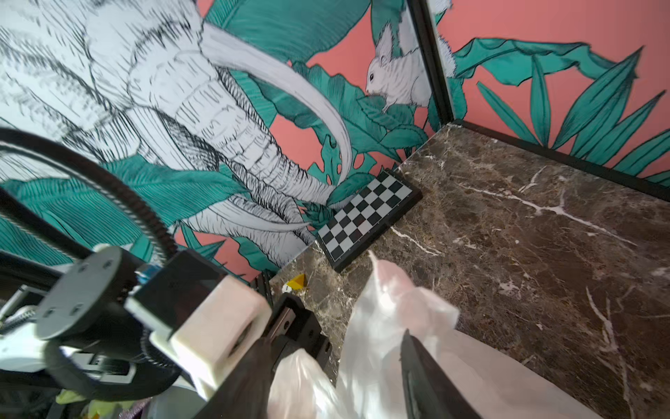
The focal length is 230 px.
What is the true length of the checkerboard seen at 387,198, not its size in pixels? It's about 27.5 cm long.
